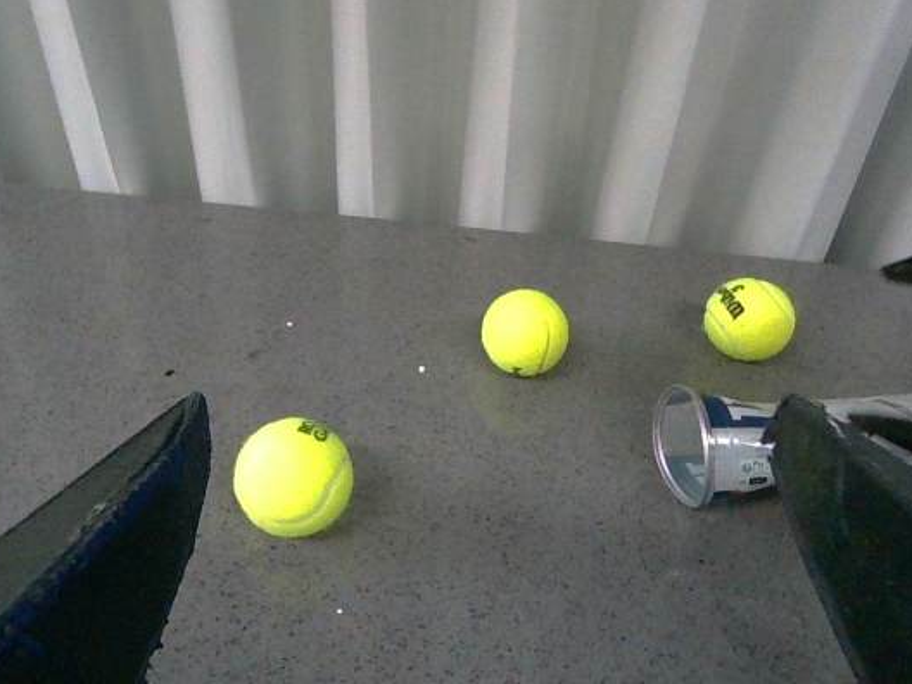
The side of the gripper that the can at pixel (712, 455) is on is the right.
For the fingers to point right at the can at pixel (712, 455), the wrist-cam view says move down.
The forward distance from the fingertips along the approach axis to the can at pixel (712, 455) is 227 mm.
